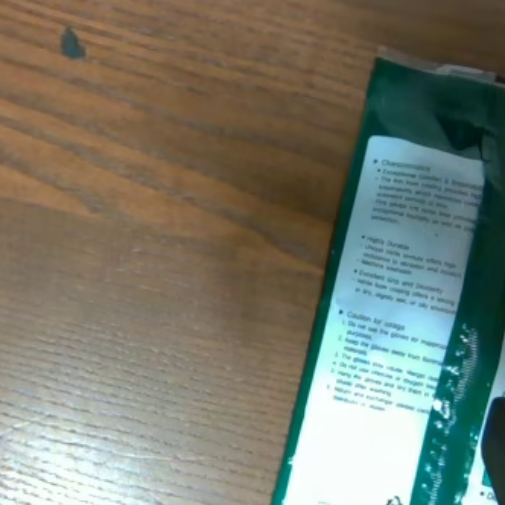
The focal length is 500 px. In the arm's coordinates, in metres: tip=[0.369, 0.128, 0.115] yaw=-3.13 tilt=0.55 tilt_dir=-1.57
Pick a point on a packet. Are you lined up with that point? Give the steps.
Packet: pixel (498, 212)
Where the gripper would land: (220, 386)
Offset right in the picture ≈ 0.118 m
Offset up in the picture ≈ 0.075 m
Picture right, in the arm's axes = (cos(yaw), sin(yaw)) = (cos(-3.13), sin(-3.13)) = (-1.000, -0.012)
Picture up, in the arm's axes = (-sin(yaw), cos(yaw)) = (0.012, -1.000)
Move = offset right × picture right + offset up × picture up = 0.118 × (-1.000, -0.012) + 0.075 × (0.012, -1.000) = (-0.117, -0.076) m
New position = tip + move = (0.369, 0.128) + (-0.117, -0.076) = (0.252, 0.052) m
Length of the move = √((-0.117)² + (-0.076)²) = 0.140 m
Lined up (within 0.02 m)? 0.140 ≥ 0.02, so no
